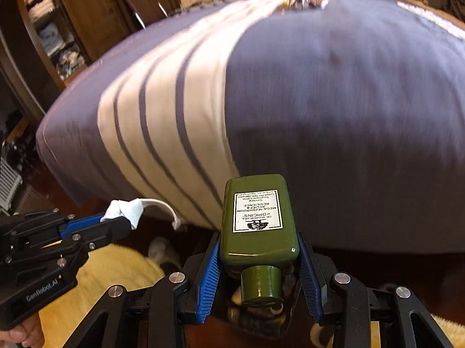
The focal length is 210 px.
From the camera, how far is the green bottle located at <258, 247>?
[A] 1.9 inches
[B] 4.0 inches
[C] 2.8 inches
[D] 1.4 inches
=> [B] 4.0 inches
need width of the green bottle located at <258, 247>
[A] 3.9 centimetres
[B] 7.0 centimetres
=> [A] 3.9 centimetres
